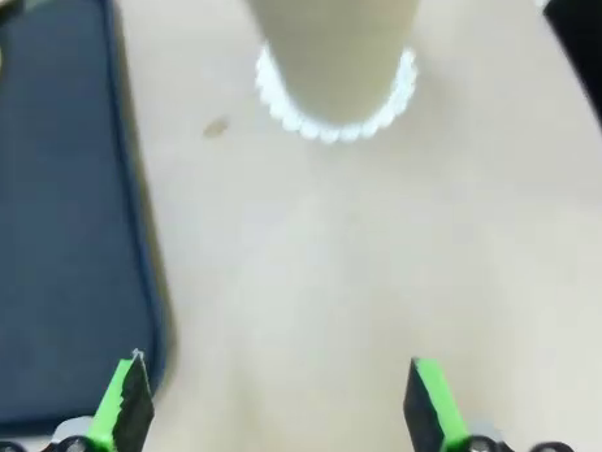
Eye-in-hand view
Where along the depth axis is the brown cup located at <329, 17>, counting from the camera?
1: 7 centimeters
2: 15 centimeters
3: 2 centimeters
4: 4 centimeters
2
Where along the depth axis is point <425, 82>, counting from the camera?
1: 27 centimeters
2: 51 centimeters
1
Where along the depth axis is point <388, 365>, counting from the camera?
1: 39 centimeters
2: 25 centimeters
2
